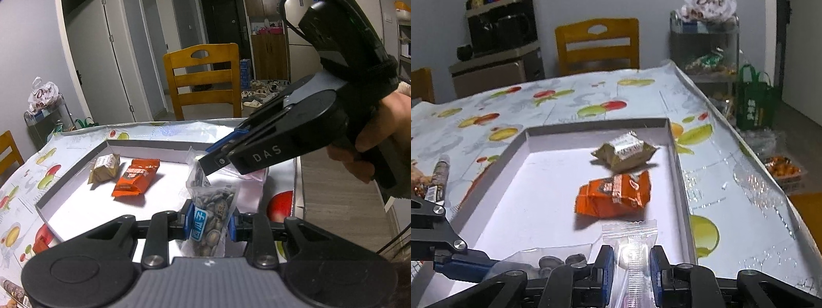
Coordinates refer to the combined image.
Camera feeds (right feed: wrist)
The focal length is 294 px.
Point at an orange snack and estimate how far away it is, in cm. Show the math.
Pixel: (615, 195)
Opposite edges: (574, 205), (650, 189)
Span in pixels = √((650 − 574)² + (205 − 189)²) = 78 px
Actual span ≈ 6.8 cm
Depth = focal length × actual span / span in pixels = 294 × 6.8 / 78 = 25.6 cm
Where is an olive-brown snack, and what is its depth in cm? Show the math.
Pixel: (625, 152)
Opposite edges: (617, 137), (633, 168)
Span in pixels = √((633 − 617)² + (168 − 137)²) = 35 px
Actual span ≈ 3.9 cm
Depth = focal length × actual span / span in pixels = 294 × 3.9 / 35 = 32.8 cm
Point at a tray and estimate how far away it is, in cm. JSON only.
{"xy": [497, 173], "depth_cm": 30.3}
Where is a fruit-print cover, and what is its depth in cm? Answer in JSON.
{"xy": [568, 103], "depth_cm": 58.0}
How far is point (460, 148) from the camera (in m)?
0.453
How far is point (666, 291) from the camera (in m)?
0.093
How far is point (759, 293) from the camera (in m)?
0.074
